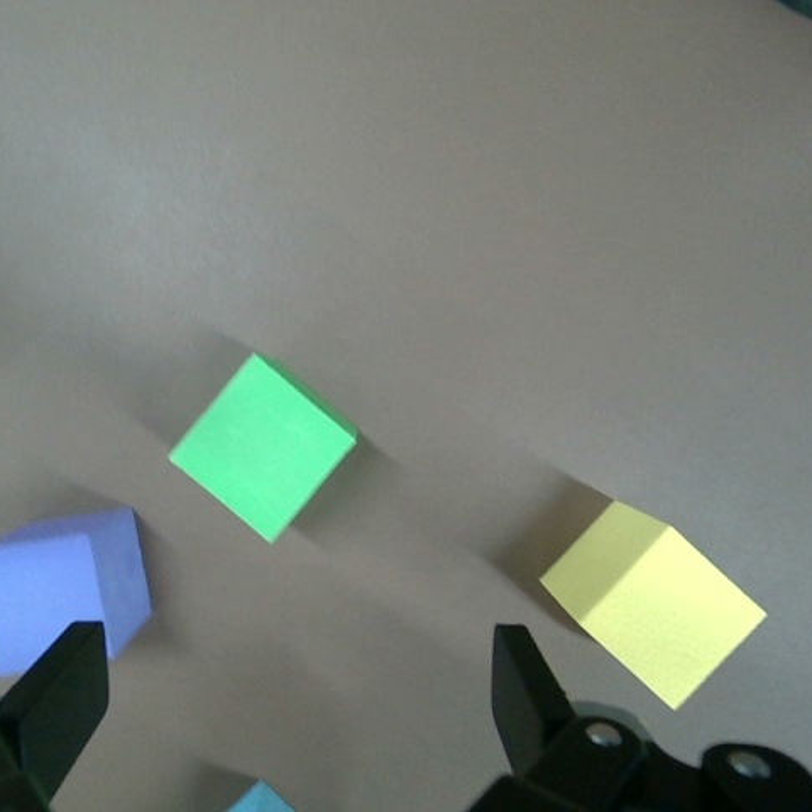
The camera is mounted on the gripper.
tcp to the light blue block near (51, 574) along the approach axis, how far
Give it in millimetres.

~133 millimetres

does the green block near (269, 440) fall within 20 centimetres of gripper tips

yes

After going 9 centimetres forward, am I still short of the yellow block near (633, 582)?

yes

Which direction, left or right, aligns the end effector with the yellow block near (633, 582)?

right

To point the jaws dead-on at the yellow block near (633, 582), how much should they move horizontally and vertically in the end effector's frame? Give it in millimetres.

141 millimetres to the right, then 25 millimetres down

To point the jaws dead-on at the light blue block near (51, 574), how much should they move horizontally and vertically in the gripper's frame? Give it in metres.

0.122 metres to the left, then 0.023 metres down

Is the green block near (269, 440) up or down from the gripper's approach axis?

up

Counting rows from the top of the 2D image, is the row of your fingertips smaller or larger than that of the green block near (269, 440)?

larger

